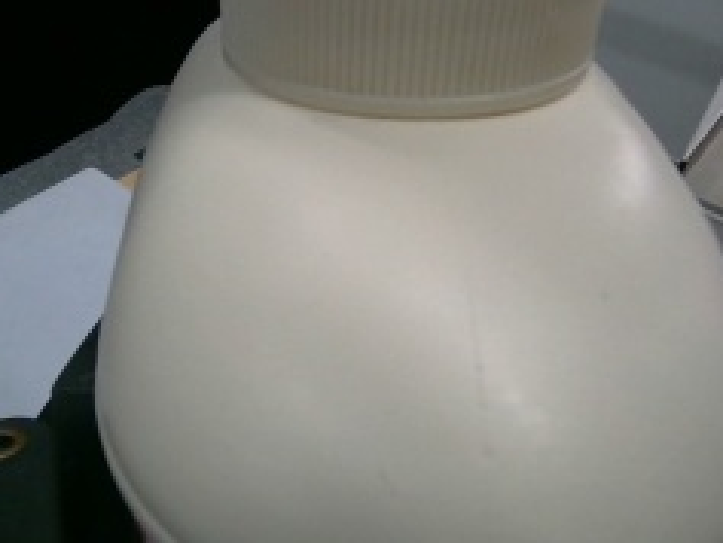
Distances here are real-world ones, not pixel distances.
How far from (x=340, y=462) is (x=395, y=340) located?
12 mm

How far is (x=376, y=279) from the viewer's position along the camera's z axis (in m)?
0.062

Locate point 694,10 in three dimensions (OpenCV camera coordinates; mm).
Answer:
(642, -507, 1349)

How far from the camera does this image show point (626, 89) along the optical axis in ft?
4.930

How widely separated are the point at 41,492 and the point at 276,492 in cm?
2.8

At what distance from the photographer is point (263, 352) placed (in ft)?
0.201

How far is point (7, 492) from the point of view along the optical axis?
0.066m

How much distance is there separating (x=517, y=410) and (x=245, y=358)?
2.5 cm

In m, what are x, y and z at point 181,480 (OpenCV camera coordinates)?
(-0.017, 0.020, 0.061)

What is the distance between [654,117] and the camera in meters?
1.510

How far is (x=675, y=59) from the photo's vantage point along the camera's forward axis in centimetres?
141.8

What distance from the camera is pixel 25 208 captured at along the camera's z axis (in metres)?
0.434

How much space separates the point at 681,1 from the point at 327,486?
1.532 meters

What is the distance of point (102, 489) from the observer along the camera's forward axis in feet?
0.262

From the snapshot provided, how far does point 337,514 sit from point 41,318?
1.189ft

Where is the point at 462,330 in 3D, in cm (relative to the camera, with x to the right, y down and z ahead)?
(0.9, 0.5, 6.1)

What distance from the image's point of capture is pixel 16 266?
396 millimetres

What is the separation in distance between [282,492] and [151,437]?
0.015 m
